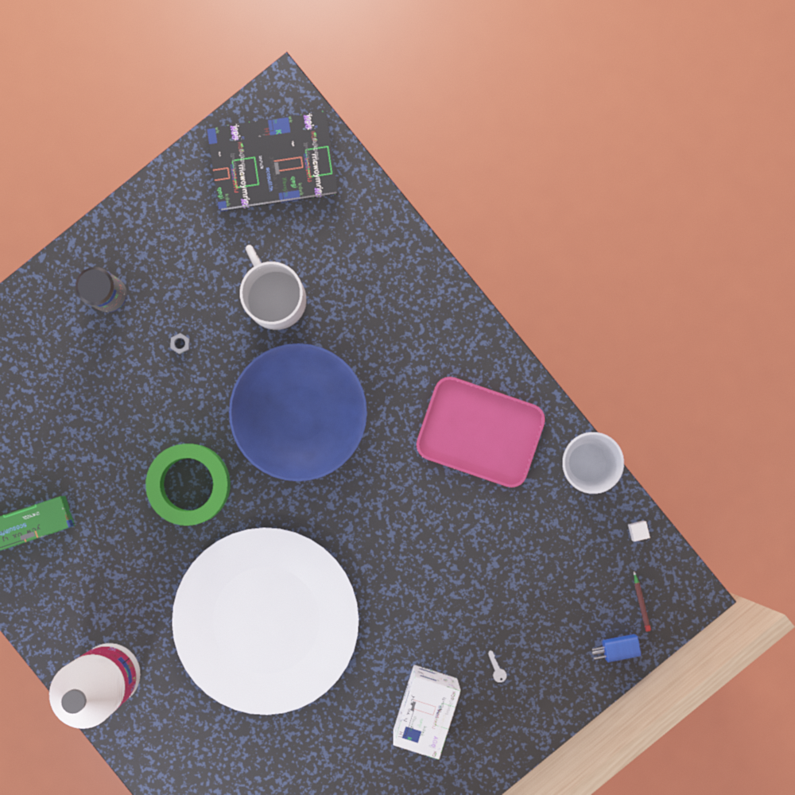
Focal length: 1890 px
### What's the depth of the nut at (184, 347) in this frame?
(A) 1.48 m (B) 2.72 m
(B)

### What's the range from the camera to the bottle at (94, 685)?
(A) 2.45 m (B) 1.16 m
(A)

### What's the camera depth reading for the plug at (619, 648)?
(A) 2.68 m (B) 4.10 m
(A)

### How far away from the viewer does the box at (426, 711) sit?
(A) 2.57 m (B) 7.06 m (C) 11.69 m (D) 4.26 m
(A)

### Which is farther from the spot the photo was taken from, the spot at pixel (59, 498) or the spot at pixel (485, 20)?
(A) the spot at pixel (59, 498) (B) the spot at pixel (485, 20)
(B)

### What's the camera's distance to the spot at pixel (525, 335)?
(A) 3.36 m (B) 1.12 m (C) 1.94 m (D) 5.83 m
(A)

### what's the real distance the plug at (619, 648) to the spot at pixel (340, 622)
(A) 1.57 m (B) 0.40 m (C) 0.79 m (D) 0.20 m
(B)

